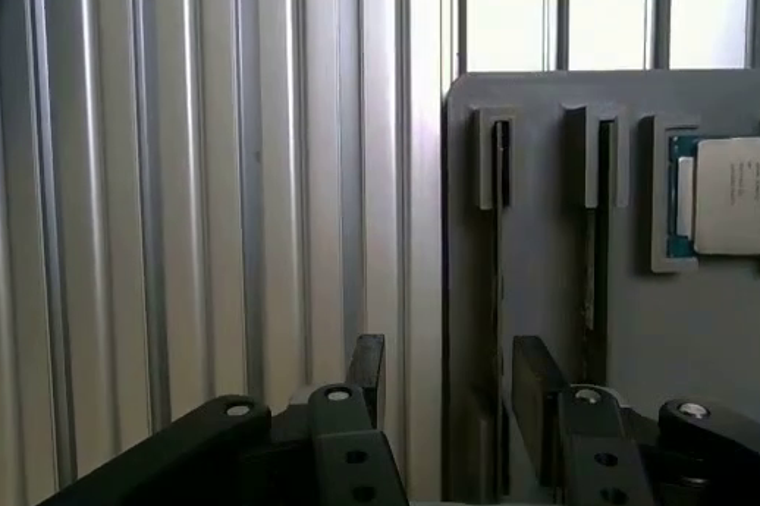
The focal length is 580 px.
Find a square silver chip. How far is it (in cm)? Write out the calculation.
Pixel: (747, 175)
Edge pixels: (747, 138), (747, 254)
Apparent size = 254 - 138 = 116 px
True size: about 4.2 cm
Distance = focal length * true size / apparent size = 580 * 4.2 / 116 = 21.0 cm
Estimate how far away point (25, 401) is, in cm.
24.1
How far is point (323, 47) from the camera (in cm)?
22.8
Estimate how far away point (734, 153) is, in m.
0.20
